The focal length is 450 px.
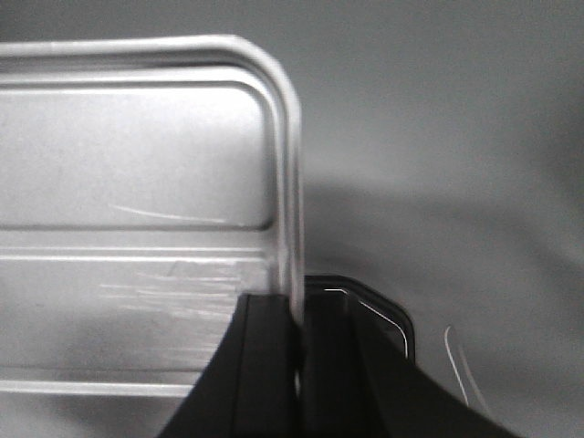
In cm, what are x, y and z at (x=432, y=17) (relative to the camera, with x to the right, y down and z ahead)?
(29.3, -38.5, 93.7)

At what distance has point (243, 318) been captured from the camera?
3.94 inches

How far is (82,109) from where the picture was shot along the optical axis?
0.388 ft

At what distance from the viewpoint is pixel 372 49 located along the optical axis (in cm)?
94.8

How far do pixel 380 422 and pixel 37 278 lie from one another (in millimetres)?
112

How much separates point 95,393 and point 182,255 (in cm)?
5.8

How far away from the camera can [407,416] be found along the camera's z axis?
6.6 cm

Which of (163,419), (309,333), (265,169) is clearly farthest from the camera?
(163,419)

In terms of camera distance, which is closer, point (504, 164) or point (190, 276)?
point (190, 276)

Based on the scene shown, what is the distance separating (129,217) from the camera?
126mm

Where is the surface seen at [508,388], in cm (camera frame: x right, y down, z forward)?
(46.3, 39.3, 96.5)

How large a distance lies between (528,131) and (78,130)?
1.011 m

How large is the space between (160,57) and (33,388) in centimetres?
11.4

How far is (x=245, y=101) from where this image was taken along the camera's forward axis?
11.1cm

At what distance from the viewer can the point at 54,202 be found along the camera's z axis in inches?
4.98

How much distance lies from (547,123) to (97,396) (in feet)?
3.429

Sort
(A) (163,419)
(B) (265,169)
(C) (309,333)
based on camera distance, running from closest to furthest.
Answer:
(C) (309,333), (B) (265,169), (A) (163,419)

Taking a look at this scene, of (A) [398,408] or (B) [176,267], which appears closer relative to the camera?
(A) [398,408]

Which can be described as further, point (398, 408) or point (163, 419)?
point (163, 419)

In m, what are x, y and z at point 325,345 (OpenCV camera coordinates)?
(0.007, 0.028, 0.089)

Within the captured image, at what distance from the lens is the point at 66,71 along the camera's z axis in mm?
114

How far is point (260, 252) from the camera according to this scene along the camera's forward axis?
0.122 metres

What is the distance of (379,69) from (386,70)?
1.5 centimetres
